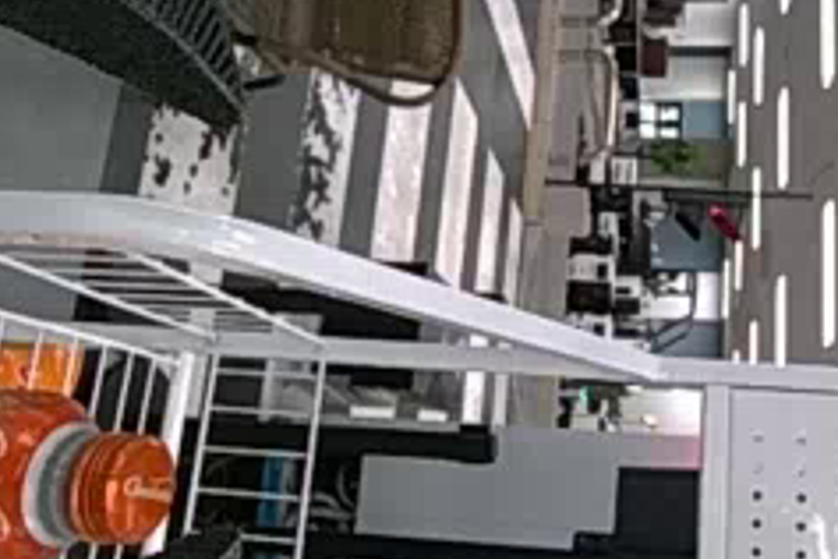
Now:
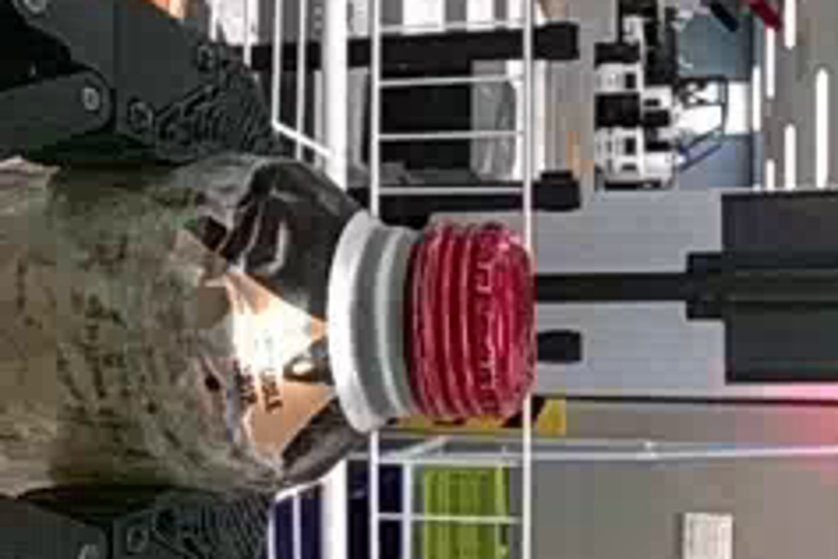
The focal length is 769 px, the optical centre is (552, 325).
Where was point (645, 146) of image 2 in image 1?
[613, 333]
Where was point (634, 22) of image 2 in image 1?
[609, 218]
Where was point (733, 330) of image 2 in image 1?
out of view
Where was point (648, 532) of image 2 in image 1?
out of view
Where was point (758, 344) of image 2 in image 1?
out of view
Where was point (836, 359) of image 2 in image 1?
out of view
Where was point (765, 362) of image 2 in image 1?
out of view
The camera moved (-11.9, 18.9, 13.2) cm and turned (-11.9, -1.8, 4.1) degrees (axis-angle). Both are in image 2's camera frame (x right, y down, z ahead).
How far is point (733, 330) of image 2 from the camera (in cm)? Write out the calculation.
In image 1: out of view, so can't triangulate
Depth ≈ 129.8 cm
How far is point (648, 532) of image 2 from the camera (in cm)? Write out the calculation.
In image 1: out of view, so can't triangulate
Depth ≈ 195.8 cm
